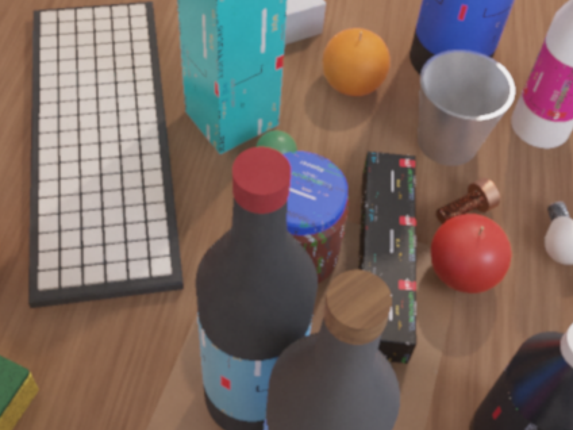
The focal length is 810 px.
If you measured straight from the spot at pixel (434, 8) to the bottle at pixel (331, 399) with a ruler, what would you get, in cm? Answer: around 48.8 cm
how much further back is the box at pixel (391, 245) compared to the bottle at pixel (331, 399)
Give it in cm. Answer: around 27.4 cm
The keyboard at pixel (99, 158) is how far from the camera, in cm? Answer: around 76.2 cm
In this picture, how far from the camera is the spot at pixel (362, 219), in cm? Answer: around 72.9 cm
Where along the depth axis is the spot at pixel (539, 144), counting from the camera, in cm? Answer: around 81.3 cm
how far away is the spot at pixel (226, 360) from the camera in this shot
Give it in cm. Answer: around 52.3 cm
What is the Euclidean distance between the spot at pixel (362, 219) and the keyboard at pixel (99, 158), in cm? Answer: around 25.5 cm
